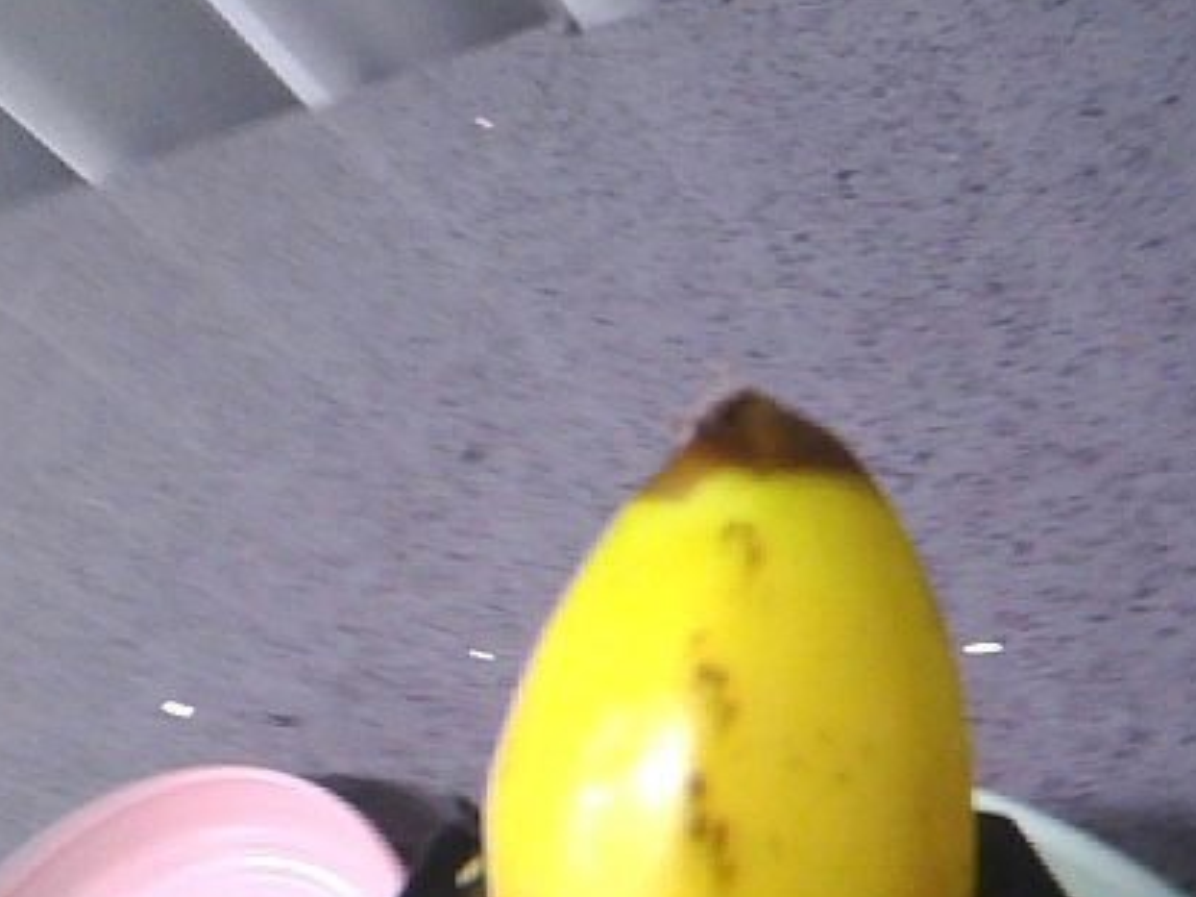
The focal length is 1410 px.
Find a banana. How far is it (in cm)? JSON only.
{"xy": [727, 832], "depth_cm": 8.1}
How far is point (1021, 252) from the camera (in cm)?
36.8
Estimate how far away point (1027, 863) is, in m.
0.096
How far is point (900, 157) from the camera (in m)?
0.410
